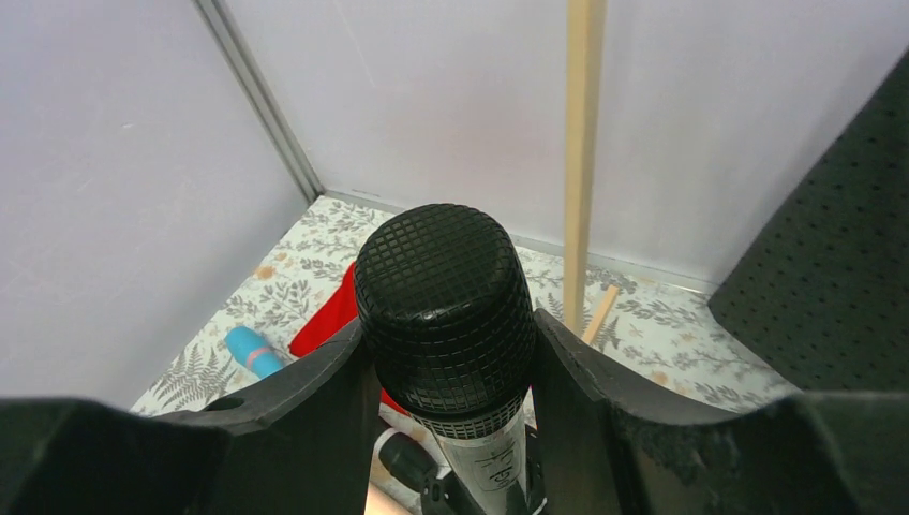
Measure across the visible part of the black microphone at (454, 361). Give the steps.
Real span ≈ 4.0 cm
Edges: (377, 373), (533, 350)
Apparent span = √((533 − 377)² + (373 − 350)²) = 158 px
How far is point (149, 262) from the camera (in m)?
0.66
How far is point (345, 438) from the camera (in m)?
0.09
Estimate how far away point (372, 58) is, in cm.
59.0
